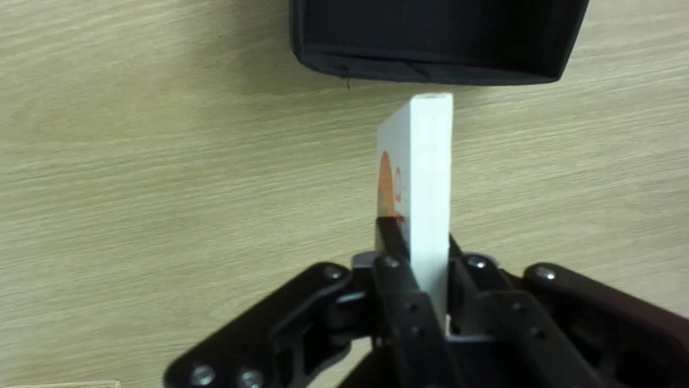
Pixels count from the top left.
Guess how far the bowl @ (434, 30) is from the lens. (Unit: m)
Its depth is about 0.293 metres.

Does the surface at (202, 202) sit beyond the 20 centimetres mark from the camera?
yes

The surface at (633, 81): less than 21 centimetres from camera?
no

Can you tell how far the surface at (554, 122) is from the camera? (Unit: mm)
I'd say 337 millimetres.

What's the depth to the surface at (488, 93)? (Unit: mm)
About 321 millimetres.

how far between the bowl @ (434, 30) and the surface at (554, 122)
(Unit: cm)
About 12.8 centimetres.

